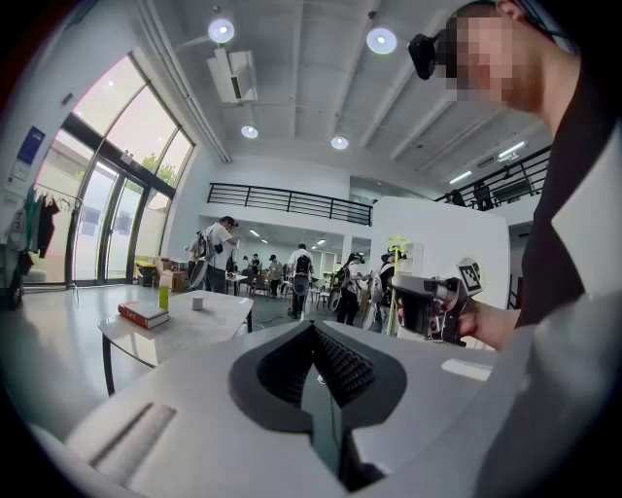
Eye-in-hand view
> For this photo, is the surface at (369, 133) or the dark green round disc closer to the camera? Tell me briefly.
I can't answer that: there isn't a dark green round disc in the photo.
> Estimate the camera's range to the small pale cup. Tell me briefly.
The small pale cup sits about 84 cm away.
